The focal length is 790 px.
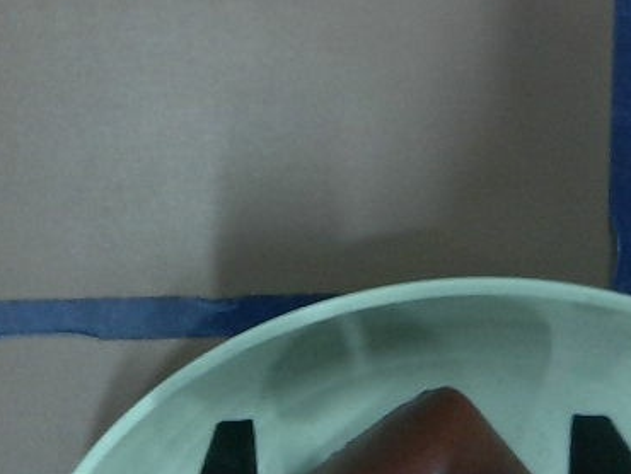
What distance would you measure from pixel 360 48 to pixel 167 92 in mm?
42

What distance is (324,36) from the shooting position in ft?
0.53

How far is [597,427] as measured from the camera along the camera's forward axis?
0.483ft

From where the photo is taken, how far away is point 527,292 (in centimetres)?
14.4

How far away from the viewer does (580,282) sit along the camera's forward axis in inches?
6.83

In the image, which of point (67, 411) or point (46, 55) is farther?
point (67, 411)

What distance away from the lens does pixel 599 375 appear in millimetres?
169

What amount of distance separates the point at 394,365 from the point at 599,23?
84 millimetres

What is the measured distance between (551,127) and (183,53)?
0.260ft

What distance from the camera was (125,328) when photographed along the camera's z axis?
0.597 feet

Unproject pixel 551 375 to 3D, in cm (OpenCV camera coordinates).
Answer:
(5.1, 3.0, 17.2)

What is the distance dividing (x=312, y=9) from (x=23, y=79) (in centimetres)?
6.3

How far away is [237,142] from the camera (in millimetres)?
169

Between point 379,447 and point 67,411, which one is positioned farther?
point 67,411

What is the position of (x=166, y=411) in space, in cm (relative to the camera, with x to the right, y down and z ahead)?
(-2.9, 3.4, 16.1)

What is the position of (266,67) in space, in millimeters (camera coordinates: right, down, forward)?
(-10, -36, 164)

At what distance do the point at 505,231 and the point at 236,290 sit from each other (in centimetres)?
6.1

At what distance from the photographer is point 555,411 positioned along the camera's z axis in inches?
6.91

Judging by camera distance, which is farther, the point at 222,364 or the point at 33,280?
the point at 33,280

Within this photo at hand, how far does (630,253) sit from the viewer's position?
171mm

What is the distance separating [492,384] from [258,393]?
0.05 meters
